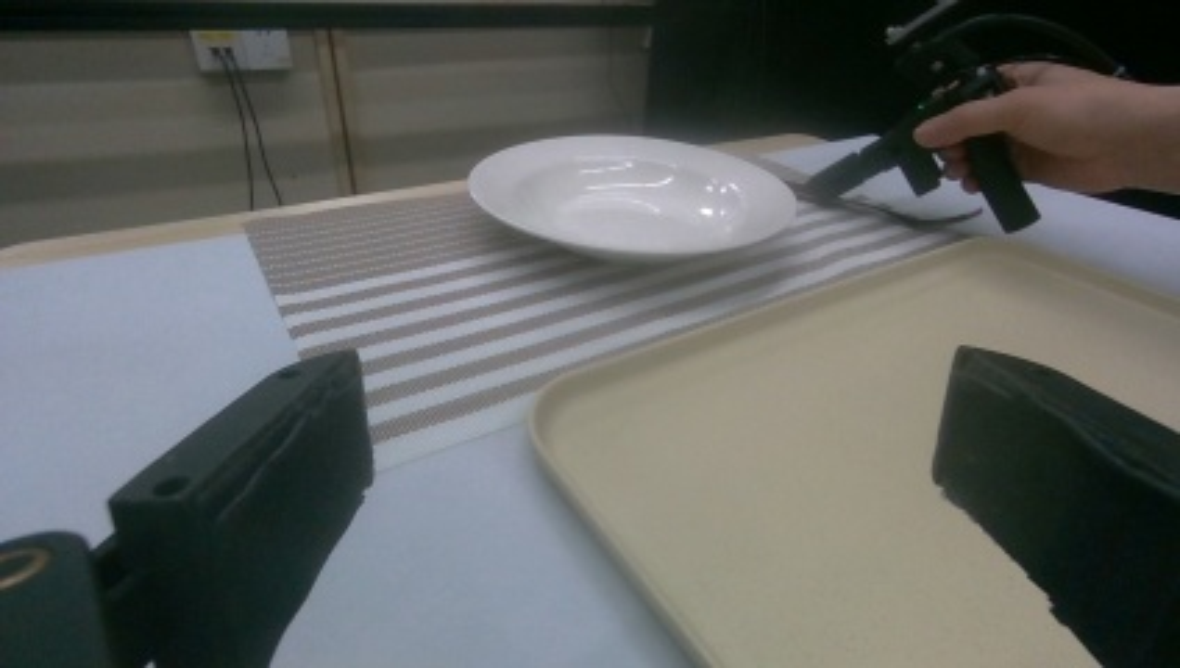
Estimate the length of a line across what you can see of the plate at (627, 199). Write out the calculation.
Real size: about 20.6 cm
Edges: (474, 199), (794, 199)
Apparent size = 794 - 474 = 320 px
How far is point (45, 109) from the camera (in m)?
1.057
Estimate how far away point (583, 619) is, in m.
0.180
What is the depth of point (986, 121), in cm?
38.0
